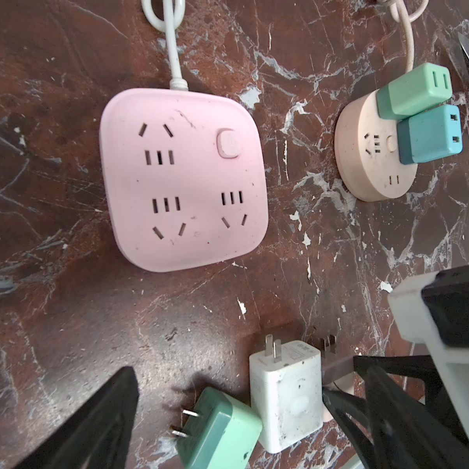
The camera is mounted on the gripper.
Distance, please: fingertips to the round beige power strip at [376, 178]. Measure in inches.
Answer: 8.6 in in a straight line.
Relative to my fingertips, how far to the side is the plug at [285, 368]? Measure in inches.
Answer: It comes to 1.0 in to the right.
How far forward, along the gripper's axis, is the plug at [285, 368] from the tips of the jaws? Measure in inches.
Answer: Approximately 2.7 in.
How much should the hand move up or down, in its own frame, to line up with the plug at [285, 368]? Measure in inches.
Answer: It's 3.2 in down in the gripper's frame.
